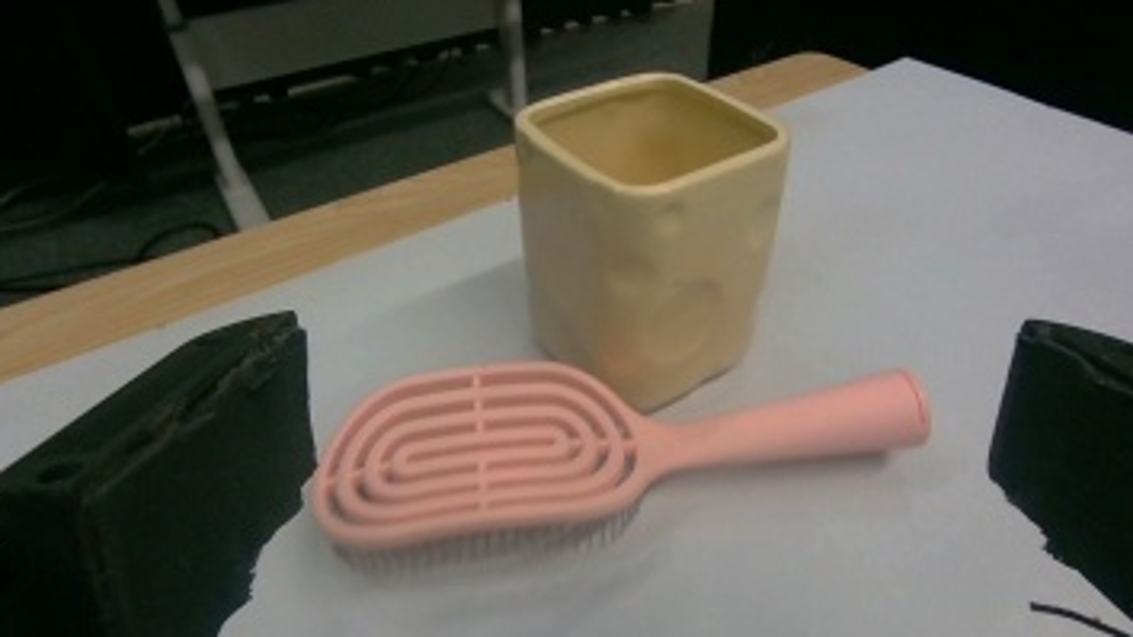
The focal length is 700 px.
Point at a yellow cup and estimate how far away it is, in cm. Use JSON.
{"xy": [654, 161], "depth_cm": 30.7}
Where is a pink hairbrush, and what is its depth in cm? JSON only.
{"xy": [494, 456], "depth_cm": 23.7}
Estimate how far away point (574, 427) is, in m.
0.252
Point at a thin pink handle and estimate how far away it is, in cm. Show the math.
Position in the image: (865, 417)
Edge pixels: (645, 448), (927, 404)
Span in the image = √((927 − 645)² + (448 − 404)²) = 285 px
True span ≈ 10.4 cm
Distance from the camera = focal length × true span ÷ span in the image = 700 × 10.4 ÷ 285 = 25.5 cm
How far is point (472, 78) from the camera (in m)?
2.100
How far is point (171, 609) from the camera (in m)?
0.063
